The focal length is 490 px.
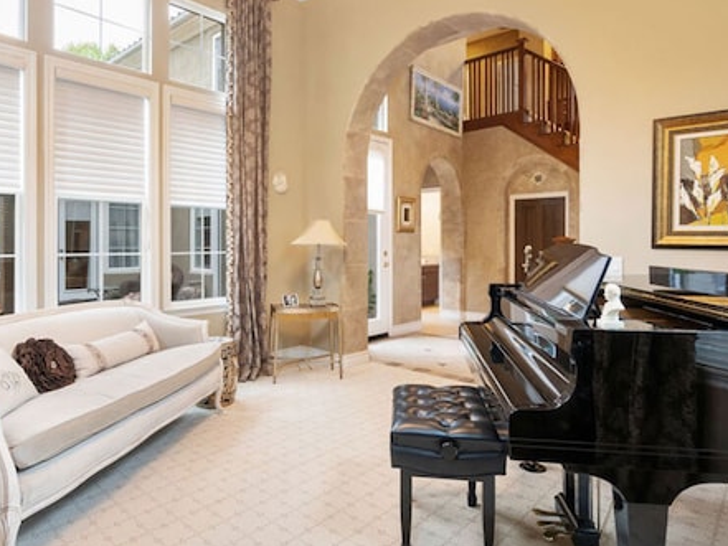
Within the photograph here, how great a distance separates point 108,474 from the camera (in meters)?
2.70

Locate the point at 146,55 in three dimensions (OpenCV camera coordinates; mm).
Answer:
(-1866, -1865, 3926)

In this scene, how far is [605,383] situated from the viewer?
157 cm

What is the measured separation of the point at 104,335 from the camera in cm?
332

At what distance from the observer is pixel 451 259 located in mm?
8406

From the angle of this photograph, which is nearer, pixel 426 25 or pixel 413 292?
pixel 426 25

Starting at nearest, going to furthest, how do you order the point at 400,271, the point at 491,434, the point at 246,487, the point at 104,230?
the point at 491,434 < the point at 246,487 < the point at 104,230 < the point at 400,271

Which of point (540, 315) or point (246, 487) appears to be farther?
point (246, 487)

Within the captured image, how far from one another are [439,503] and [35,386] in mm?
2235

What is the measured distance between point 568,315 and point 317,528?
1451mm

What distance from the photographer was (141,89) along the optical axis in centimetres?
387

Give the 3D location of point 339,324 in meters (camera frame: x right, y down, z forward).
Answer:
(-0.26, 0.49, 4.76)

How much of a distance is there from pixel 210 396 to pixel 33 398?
4.63 feet

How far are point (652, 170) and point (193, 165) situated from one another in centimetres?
359

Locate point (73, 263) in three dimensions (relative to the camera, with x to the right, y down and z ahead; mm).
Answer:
(-2256, -80, 3605)

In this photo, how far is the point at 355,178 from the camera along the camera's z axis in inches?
201

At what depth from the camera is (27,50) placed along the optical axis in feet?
10.4

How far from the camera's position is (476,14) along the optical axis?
13.2 ft

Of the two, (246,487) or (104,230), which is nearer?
(246,487)

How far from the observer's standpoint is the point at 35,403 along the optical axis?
234 cm

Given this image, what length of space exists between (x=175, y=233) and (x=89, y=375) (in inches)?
67.5

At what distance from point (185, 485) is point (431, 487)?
131cm

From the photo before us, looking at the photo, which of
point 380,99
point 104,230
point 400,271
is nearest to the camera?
point 104,230
